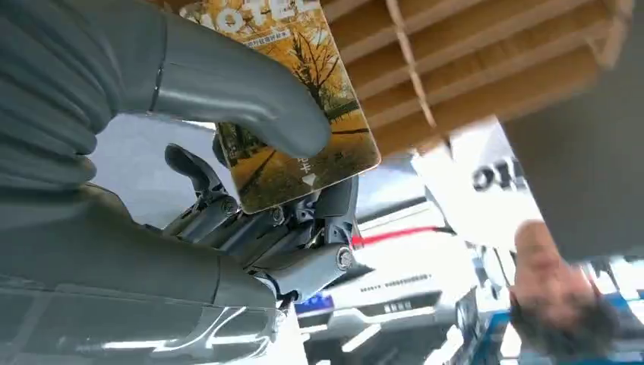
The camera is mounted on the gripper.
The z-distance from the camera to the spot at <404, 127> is 23 centimetres.
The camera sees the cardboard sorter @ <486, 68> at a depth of 19 centimetres.
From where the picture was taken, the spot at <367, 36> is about 17 centimetres away.
